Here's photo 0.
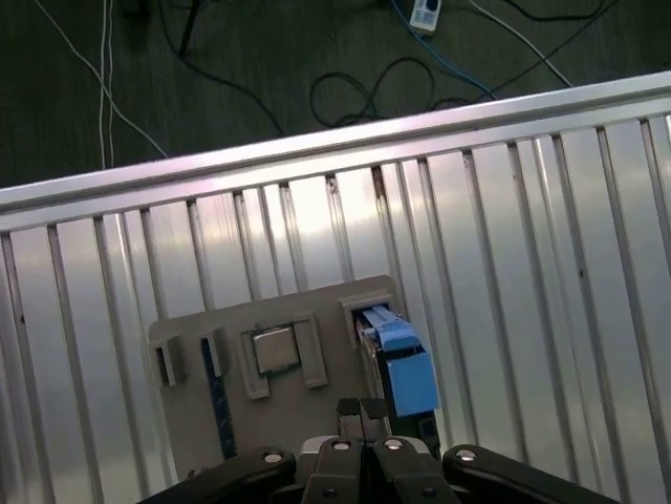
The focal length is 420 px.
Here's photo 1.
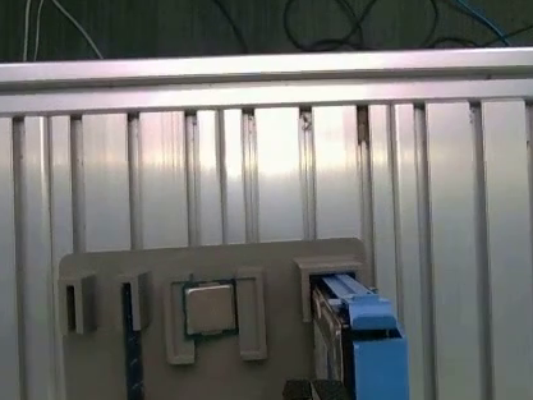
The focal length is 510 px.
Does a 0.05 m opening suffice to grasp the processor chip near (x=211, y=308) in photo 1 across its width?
Yes
